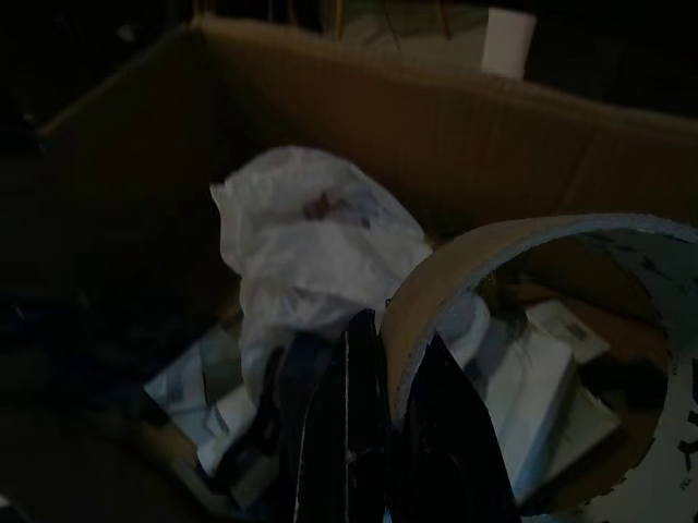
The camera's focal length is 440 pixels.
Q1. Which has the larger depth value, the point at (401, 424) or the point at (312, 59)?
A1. The point at (312, 59).

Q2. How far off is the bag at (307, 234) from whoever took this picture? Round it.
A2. 12 in.

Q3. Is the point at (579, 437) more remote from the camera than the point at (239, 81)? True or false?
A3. False.

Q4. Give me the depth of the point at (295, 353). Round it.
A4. 12 in.

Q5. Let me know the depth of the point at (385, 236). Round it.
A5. 13 in.

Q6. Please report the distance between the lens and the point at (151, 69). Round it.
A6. 13 in.

